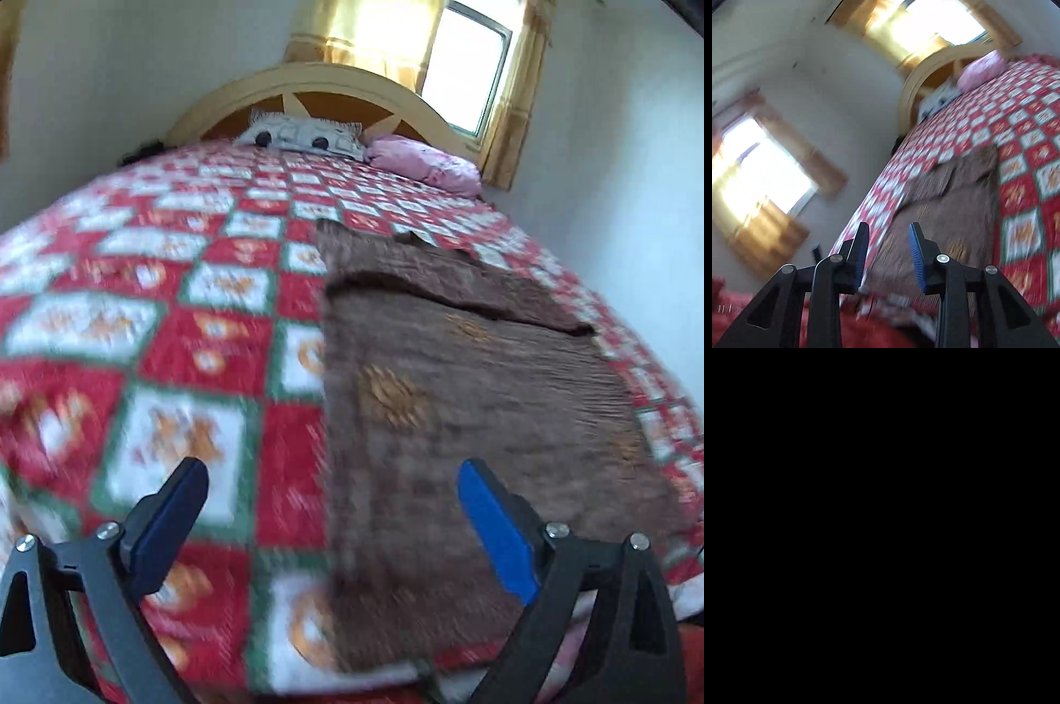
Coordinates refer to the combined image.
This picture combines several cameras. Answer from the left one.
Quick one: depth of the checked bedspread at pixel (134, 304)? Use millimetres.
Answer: about 239 millimetres
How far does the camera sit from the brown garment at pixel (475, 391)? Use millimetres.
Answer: about 264 millimetres
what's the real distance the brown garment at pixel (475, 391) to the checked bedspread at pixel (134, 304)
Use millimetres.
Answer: about 302 millimetres
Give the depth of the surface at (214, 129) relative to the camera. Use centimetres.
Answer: about 135.3 centimetres
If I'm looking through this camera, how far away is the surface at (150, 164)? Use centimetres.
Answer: about 71.9 centimetres
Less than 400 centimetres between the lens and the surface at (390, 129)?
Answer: yes
